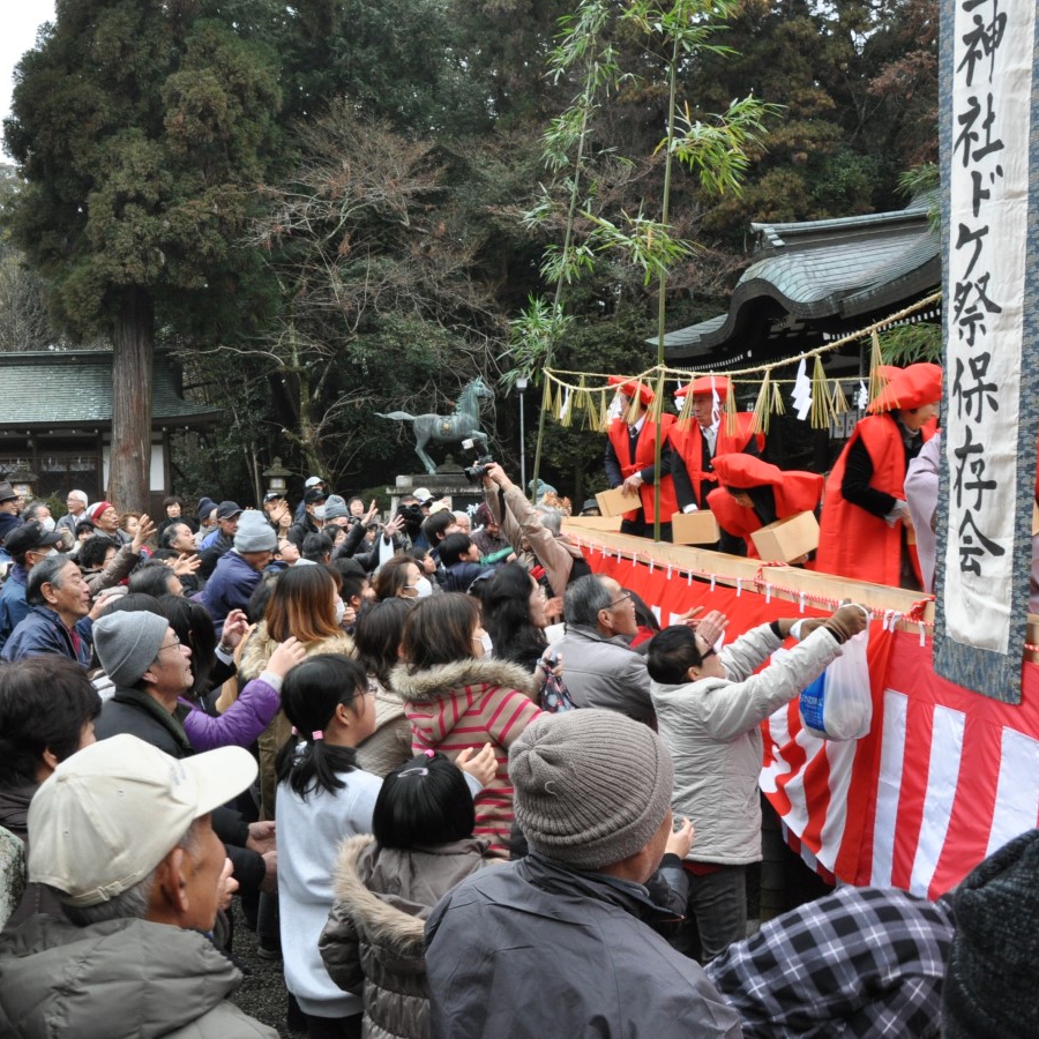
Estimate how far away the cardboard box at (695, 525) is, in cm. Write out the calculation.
Edges: (672, 529), (719, 529)
Physical span ≈ 26.0 cm
Span in the image = 719 - 672 = 47 px
Focal length ≈ 1110 px
Distance = focal length * physical span / span in the image = 1110 * 26.0 / 47 = 614.0 cm
